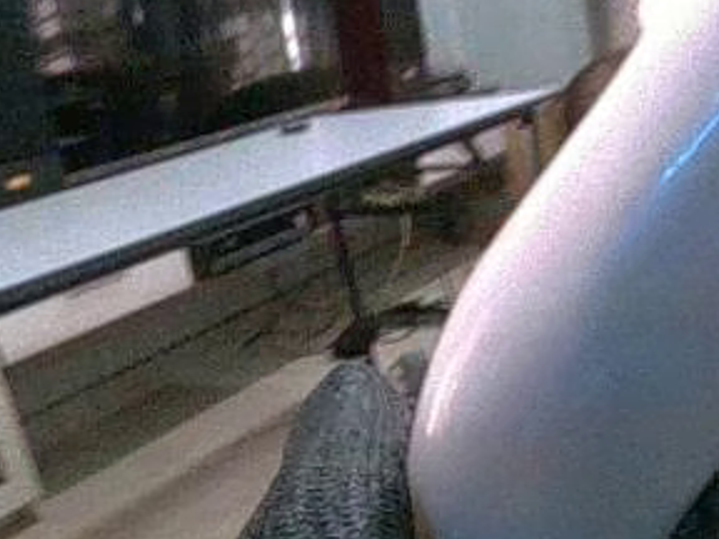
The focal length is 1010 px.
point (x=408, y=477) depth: 0.08 meters
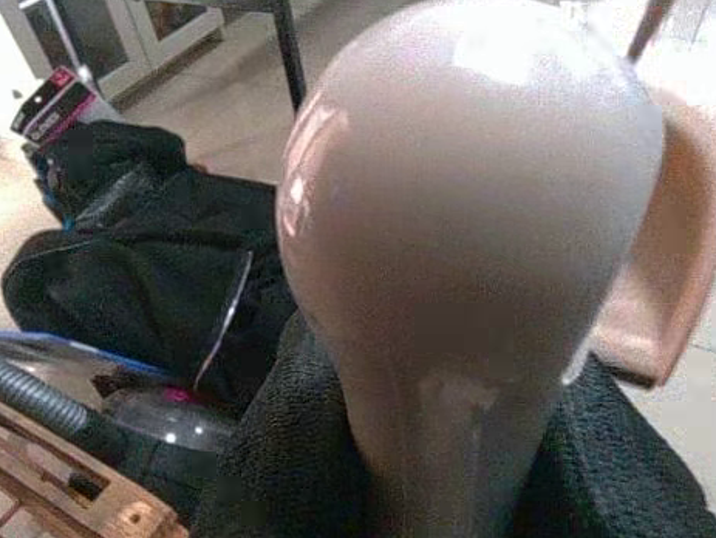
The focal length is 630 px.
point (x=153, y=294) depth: 0.65 meters
